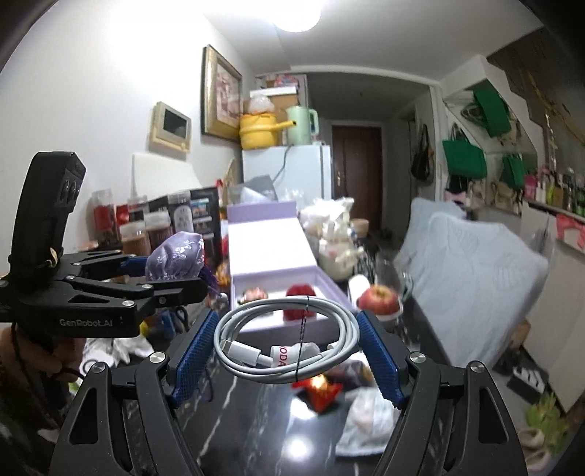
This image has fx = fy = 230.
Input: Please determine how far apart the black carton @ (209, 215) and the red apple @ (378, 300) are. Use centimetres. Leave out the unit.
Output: 49.8
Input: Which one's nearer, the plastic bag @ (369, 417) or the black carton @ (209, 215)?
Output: plastic bag
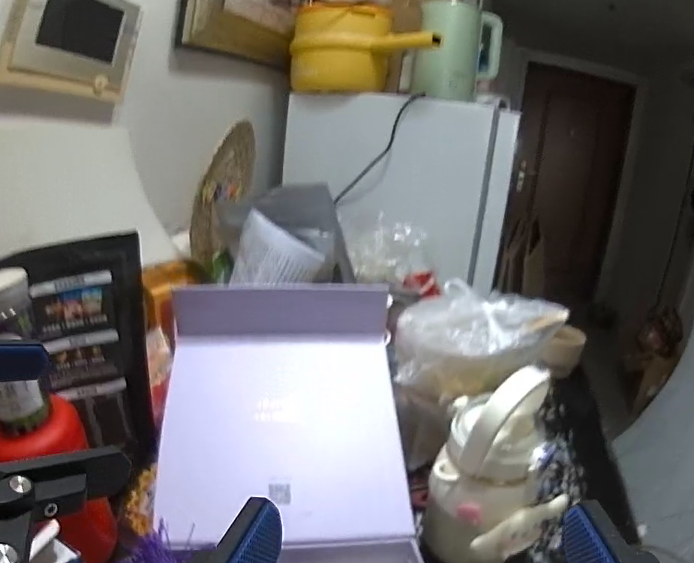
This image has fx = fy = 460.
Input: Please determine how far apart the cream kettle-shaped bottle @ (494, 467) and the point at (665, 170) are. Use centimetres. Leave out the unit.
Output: 325.4
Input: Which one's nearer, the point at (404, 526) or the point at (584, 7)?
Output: point at (404, 526)
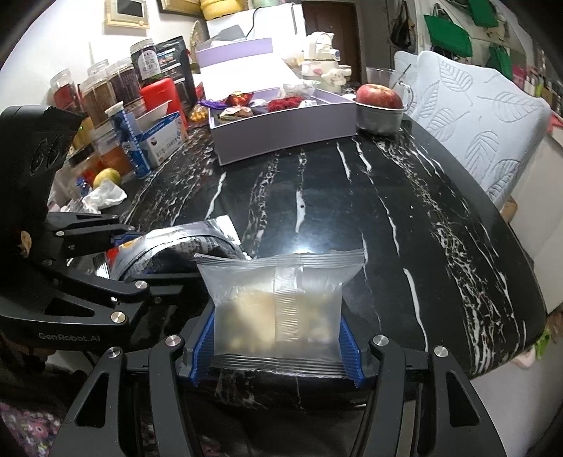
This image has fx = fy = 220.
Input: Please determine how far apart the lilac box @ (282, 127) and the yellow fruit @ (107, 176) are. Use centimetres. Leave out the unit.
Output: 29.5
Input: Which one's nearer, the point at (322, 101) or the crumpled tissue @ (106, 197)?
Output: crumpled tissue @ (106, 197)
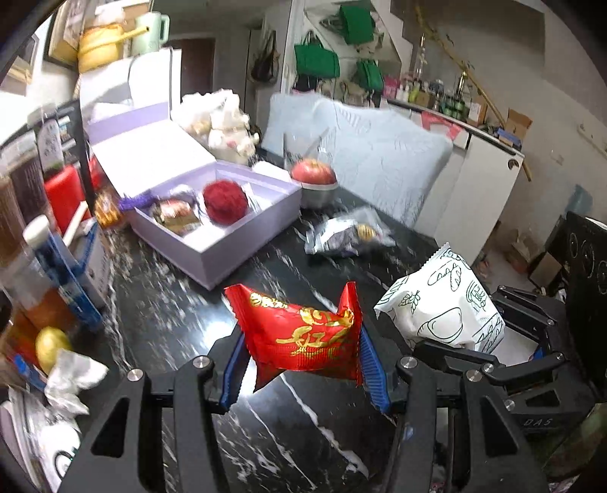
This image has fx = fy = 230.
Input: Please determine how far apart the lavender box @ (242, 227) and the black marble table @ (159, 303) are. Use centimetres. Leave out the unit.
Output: 14.1
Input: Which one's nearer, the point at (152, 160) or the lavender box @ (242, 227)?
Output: lavender box @ (242, 227)
